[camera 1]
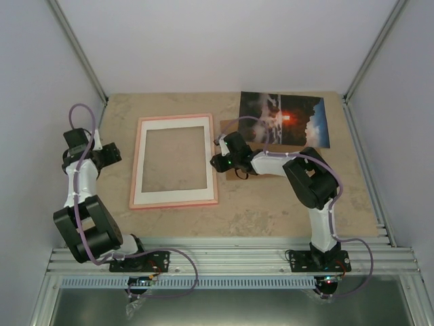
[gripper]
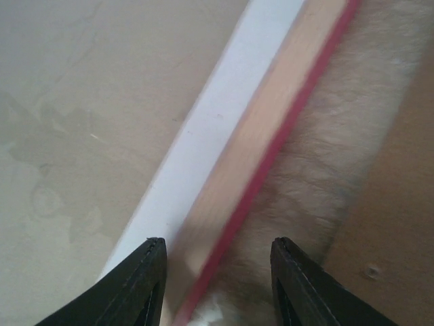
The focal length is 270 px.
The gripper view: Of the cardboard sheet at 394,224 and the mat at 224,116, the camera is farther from the mat.
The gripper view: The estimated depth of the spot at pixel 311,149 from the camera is 109 mm.
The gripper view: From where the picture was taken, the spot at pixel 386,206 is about 94 mm away.
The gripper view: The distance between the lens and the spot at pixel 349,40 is 115 mm.
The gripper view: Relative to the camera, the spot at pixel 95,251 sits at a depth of 130 mm.
